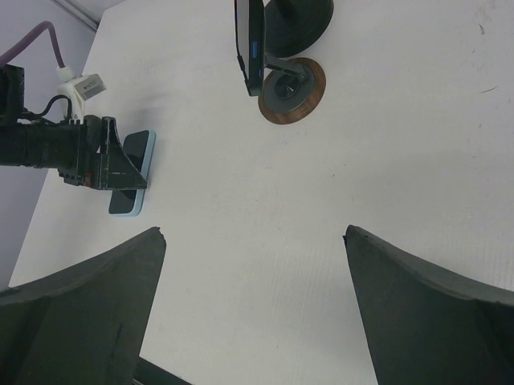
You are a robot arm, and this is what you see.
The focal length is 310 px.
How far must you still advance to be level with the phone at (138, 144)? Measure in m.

0.322 m

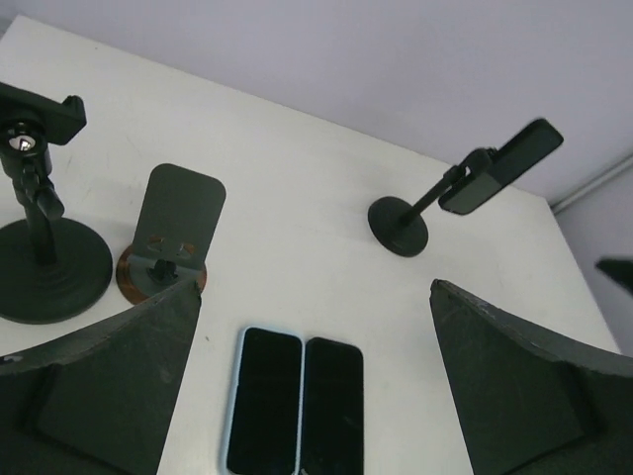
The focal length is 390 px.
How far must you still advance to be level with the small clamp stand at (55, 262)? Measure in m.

0.135 m

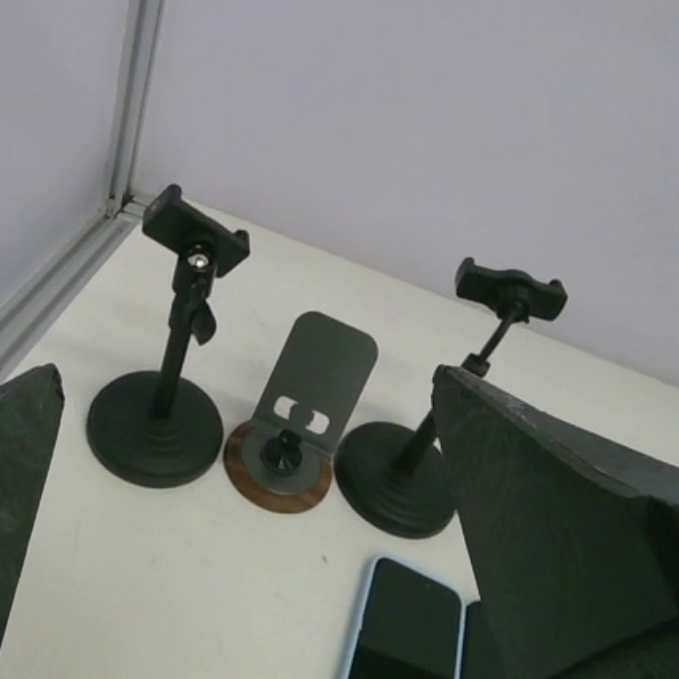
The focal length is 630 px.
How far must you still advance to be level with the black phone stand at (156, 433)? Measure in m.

0.154 m

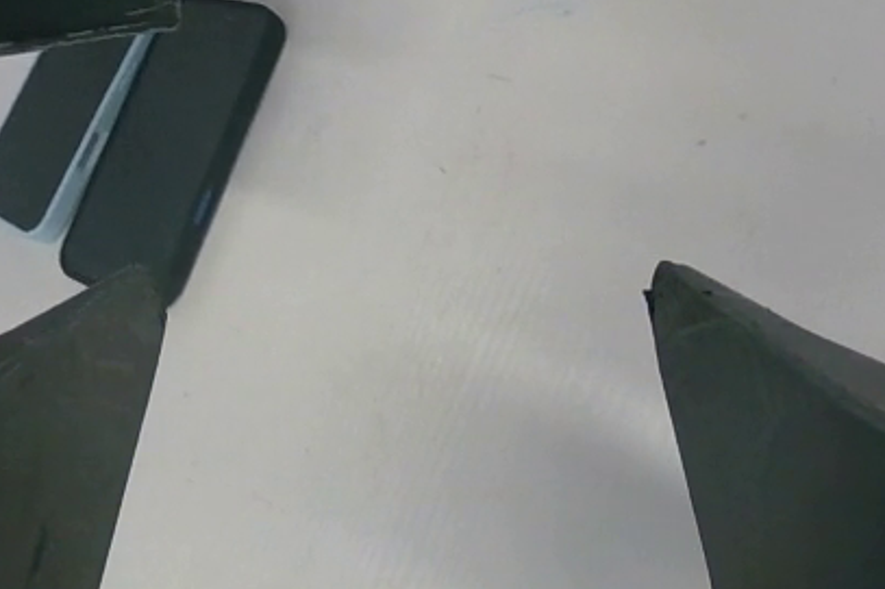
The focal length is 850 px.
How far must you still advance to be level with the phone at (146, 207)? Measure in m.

0.159 m

